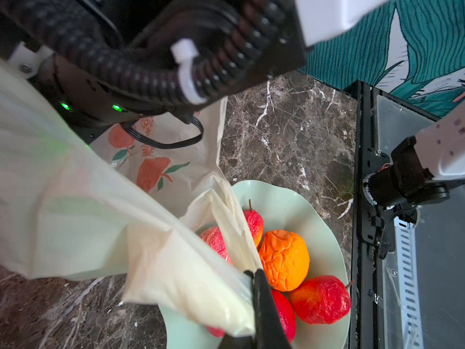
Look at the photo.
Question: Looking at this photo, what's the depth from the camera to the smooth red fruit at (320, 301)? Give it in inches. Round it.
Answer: About 9 inches

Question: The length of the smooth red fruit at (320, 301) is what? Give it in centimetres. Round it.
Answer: About 7 centimetres

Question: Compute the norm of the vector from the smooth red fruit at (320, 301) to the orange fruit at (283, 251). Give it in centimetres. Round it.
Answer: About 6 centimetres

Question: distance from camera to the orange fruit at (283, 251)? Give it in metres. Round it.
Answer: About 0.24 metres

